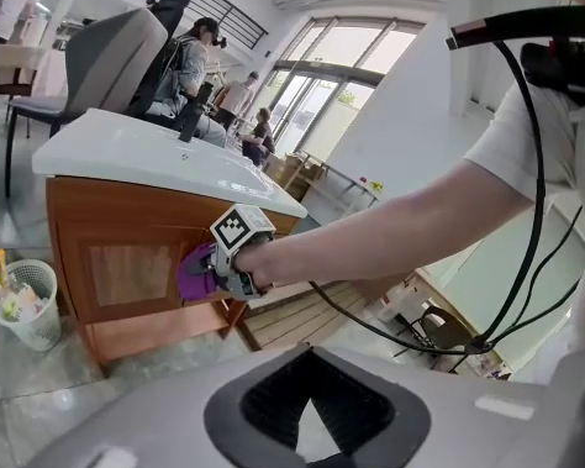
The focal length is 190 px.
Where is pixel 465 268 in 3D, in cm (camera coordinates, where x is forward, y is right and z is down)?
(171.6, 211.9, 37.2)

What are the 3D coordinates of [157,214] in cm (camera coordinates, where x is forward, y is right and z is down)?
(30.5, -24.6, -4.1)

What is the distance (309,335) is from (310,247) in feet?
3.273

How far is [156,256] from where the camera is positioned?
1.151 ft

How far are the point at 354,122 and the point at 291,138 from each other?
1.588 meters

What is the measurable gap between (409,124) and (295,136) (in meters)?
2.328

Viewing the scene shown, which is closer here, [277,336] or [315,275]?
[315,275]

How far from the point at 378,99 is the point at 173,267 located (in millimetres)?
3415

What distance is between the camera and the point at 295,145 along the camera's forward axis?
3.809 metres

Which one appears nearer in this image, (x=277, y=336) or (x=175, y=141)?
(x=175, y=141)

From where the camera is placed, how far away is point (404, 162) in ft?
7.273

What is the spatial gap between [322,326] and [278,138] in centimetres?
405.9

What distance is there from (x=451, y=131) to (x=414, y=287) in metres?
2.108

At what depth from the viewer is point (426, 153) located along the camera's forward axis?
80.44 inches

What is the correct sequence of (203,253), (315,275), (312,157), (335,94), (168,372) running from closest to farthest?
(315,275) < (203,253) < (168,372) < (312,157) < (335,94)

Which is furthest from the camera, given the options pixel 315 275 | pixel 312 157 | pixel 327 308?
pixel 312 157

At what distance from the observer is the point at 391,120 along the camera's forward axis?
2.330 m

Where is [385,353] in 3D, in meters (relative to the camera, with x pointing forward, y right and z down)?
(1.409, 0.872, 1.120)

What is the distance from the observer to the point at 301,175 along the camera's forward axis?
2.715 metres

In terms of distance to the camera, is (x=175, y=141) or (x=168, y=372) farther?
(x=168, y=372)

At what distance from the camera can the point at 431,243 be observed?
21.6 cm

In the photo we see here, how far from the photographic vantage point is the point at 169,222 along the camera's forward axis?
0.332 m

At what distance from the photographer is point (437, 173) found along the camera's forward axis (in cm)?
195.2
